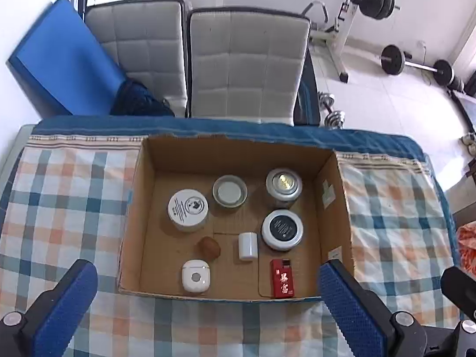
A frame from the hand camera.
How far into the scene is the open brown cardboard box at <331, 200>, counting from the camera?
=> It's roughly 440 millimeters from the lens.
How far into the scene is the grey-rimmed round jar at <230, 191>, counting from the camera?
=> It's roughly 489 millimeters from the lens.
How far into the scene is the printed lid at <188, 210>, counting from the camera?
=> It's roughly 449 millimeters from the lens.
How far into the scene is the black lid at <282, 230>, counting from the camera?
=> It's roughly 447 millimeters from the lens.
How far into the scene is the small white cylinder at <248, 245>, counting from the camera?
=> It's roughly 439 millimeters from the lens.
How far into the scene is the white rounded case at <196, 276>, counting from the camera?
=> It's roughly 411 millimeters from the lens.
